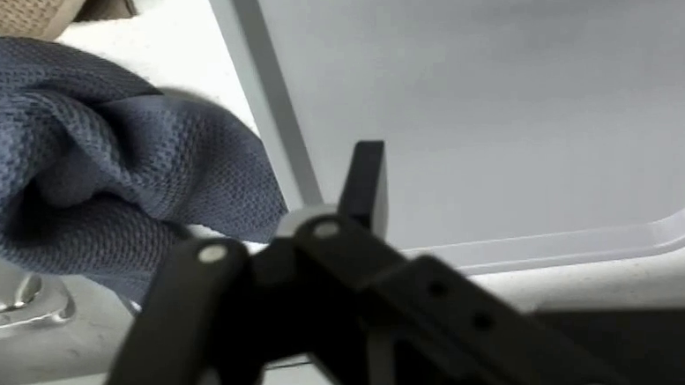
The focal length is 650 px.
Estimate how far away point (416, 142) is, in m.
0.41
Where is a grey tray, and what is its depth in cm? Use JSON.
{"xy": [504, 11], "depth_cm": 35.3}
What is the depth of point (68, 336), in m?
0.53
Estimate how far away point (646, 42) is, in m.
0.37
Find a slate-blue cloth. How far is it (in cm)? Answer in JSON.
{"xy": [106, 160], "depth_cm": 35.8}
